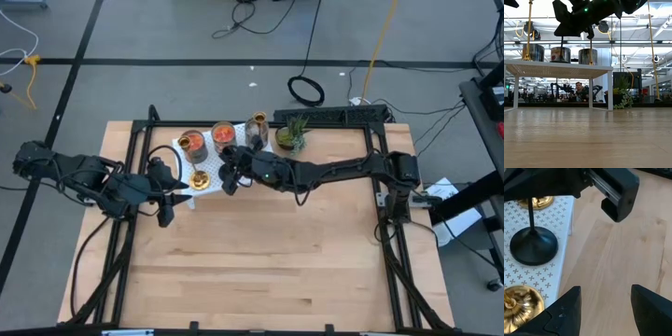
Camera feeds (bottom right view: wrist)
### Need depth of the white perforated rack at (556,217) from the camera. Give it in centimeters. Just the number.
32.4

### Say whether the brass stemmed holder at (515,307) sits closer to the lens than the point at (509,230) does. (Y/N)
Y

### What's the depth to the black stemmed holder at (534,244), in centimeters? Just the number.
26.0

